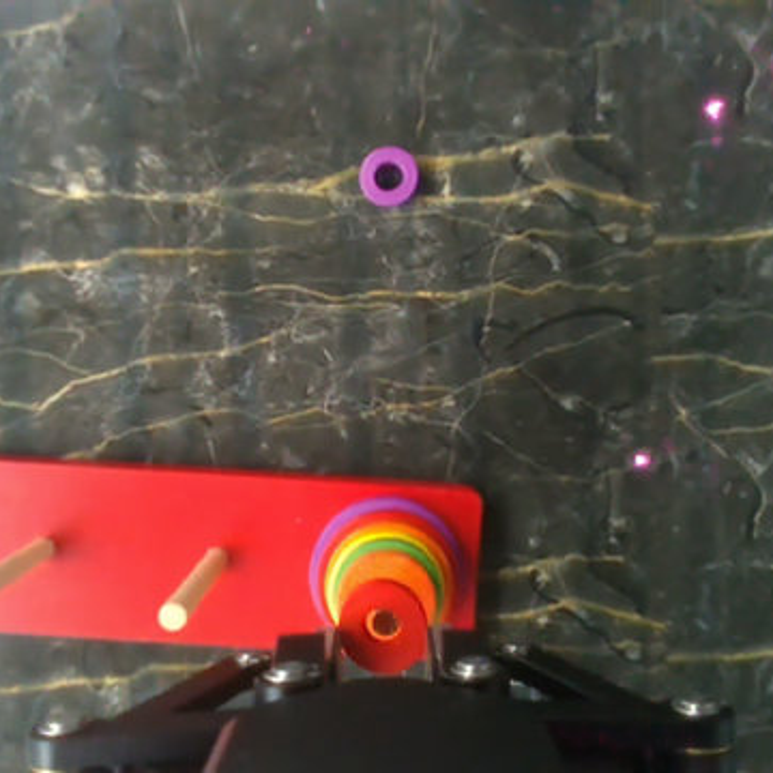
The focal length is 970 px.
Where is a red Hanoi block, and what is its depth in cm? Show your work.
Location: (132, 518)
Endpoints: (210, 646), (221, 470)
Size in the image = sqrt((221 - 210)^2 + (646 - 470)^2) = 176 px
Actual size ≈ 6.1 cm
Depth = focal length * actual size / size in the image = 970 * 6.1 / 176 = 33.6 cm
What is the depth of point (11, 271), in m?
0.334
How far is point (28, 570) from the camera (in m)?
0.301
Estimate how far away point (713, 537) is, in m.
0.341
